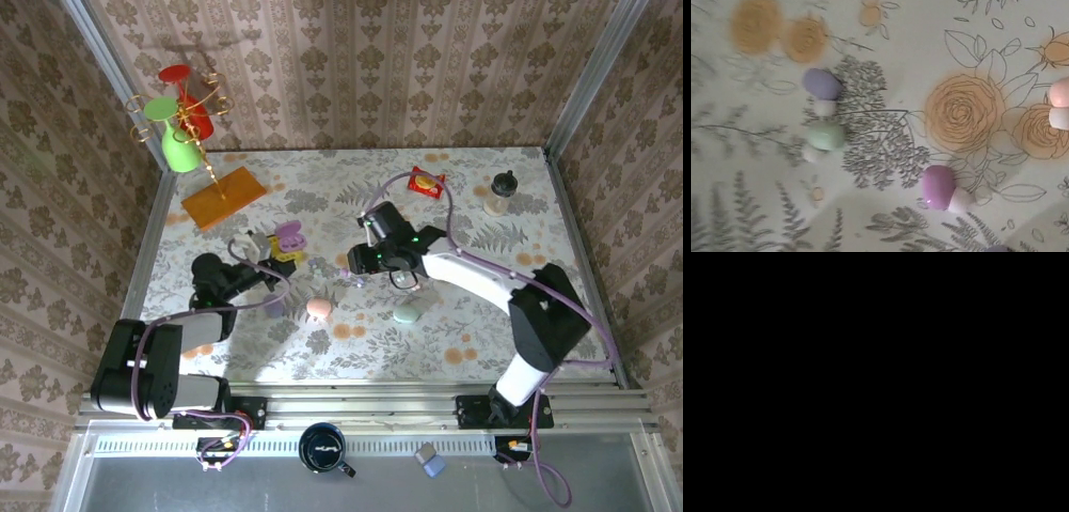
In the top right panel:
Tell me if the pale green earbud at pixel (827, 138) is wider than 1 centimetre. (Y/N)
Y

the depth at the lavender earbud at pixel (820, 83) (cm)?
21.8

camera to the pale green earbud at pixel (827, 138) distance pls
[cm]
21.4

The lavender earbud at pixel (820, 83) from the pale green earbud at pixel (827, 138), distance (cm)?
3.0

